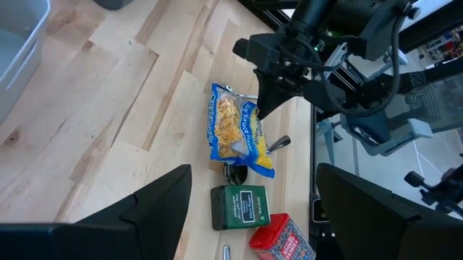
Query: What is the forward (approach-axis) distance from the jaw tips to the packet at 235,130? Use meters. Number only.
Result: 0.227
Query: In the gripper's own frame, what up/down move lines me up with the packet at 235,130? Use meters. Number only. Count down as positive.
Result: 0.059
